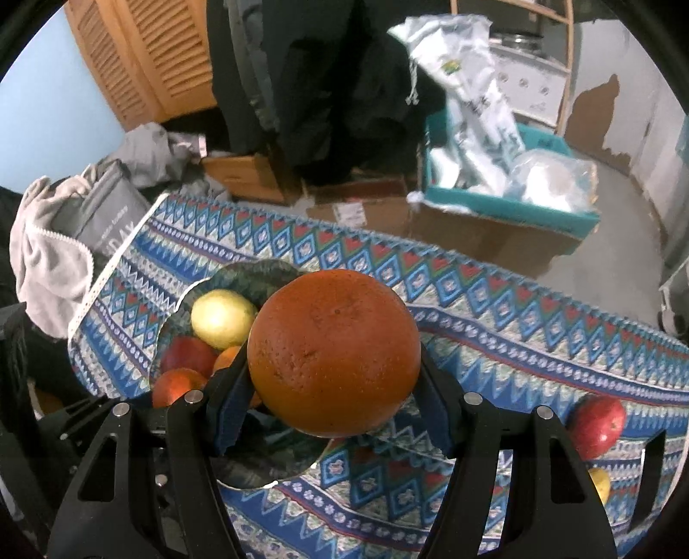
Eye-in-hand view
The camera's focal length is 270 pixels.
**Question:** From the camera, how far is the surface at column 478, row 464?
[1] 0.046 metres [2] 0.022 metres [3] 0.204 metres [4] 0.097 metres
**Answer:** 1

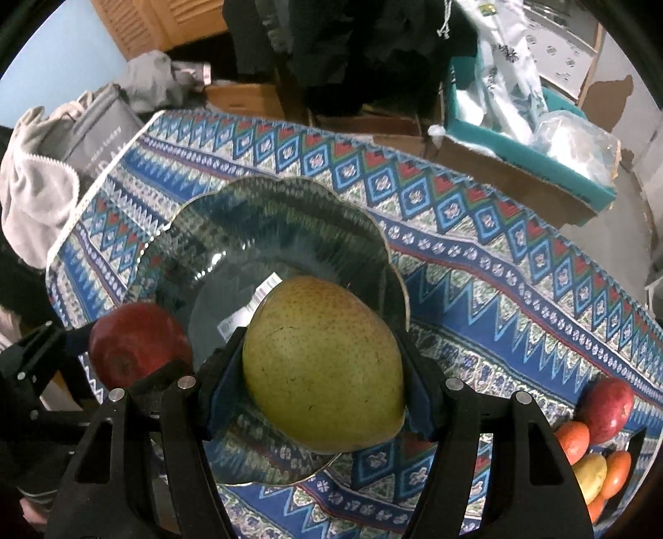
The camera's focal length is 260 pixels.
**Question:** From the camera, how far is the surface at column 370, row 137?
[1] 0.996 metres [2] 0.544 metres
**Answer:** 2

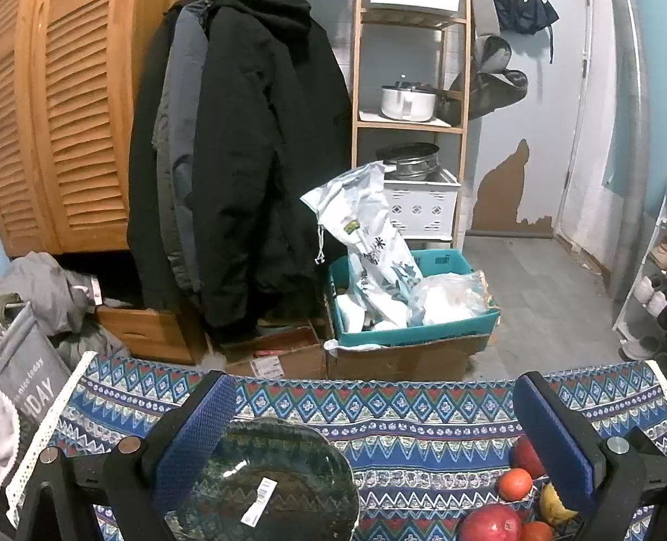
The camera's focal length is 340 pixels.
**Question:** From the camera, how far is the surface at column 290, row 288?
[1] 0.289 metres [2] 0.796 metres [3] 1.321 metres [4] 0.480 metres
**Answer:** 2

